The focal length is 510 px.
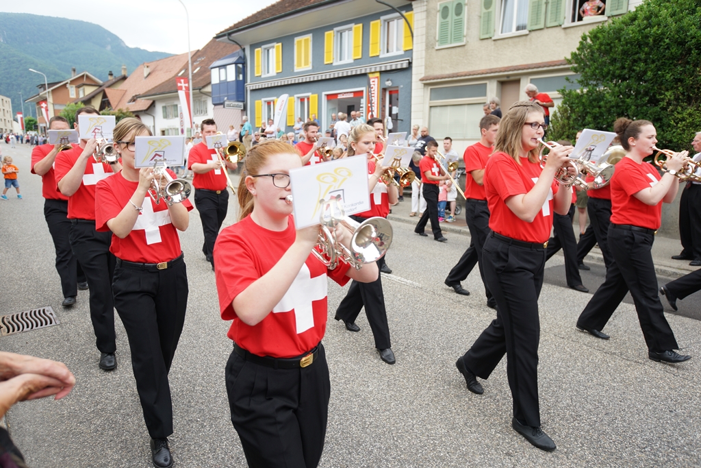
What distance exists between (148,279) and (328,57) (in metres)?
22.5

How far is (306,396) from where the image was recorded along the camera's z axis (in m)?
2.06

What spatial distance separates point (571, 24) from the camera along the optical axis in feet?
48.4

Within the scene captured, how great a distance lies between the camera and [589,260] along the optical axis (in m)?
9.00

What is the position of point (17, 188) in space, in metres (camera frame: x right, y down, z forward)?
(-10.60, -1.44, 16.31)

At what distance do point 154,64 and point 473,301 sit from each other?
5959 centimetres

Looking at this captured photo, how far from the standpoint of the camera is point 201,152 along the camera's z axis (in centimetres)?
743

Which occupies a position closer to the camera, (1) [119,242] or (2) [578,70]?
(1) [119,242]

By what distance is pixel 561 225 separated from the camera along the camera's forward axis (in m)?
6.81

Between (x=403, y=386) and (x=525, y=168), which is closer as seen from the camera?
(x=525, y=168)

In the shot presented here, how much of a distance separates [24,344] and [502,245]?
437 cm

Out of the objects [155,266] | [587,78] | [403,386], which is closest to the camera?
[155,266]

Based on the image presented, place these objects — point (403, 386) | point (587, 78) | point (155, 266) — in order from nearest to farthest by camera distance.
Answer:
point (155, 266)
point (403, 386)
point (587, 78)

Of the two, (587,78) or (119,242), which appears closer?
(119,242)

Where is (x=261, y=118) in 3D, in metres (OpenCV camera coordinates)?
(-5.12, -6.63, 29.38)

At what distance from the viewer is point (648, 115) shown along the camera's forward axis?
10688mm

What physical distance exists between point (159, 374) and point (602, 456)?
2755 mm

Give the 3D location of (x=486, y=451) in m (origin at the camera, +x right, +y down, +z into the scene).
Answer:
(0.84, 1.35, 3.18)

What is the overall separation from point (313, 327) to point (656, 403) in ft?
10.2

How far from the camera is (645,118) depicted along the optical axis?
34.8 feet

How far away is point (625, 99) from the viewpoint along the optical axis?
36.0 ft

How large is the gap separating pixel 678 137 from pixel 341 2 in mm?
15174

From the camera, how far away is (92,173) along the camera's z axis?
5016 millimetres
